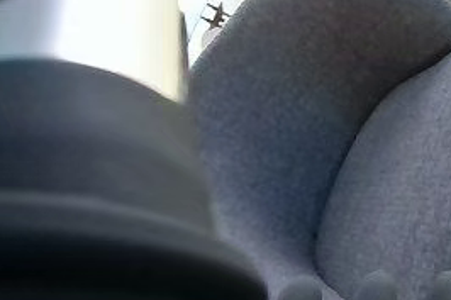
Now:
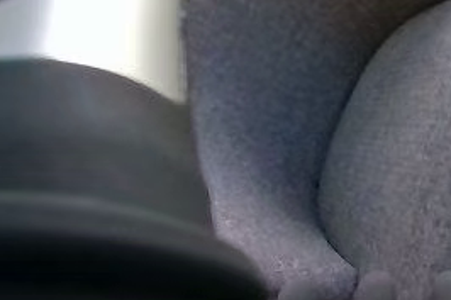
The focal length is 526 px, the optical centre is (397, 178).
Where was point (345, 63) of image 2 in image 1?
[342, 125]
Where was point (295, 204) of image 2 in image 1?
[295, 252]
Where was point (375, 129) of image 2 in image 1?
[369, 178]
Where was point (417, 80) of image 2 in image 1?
[406, 132]
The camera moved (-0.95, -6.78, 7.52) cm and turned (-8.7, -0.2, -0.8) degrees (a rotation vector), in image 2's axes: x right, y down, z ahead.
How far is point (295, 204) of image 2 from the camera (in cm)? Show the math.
In image 1: (295, 252)
Lens distortion: small
Corrected for the turn = (295, 252) rotated by (8.7, 0.2, 0.8) degrees = (297, 170)
Parallax in y = 170 - 204 = -34 px
Pixels from centre = 170 - 178 = -8 px
Depth = (focal length * move down - pixels from centre * move ahead) / parallax = (526 * (-6.78) - (-8) * 7.52) / (-34) = (-3566.28 - (-60.16)) / (-34) = -3506.12 / (-34) = 103.1 cm
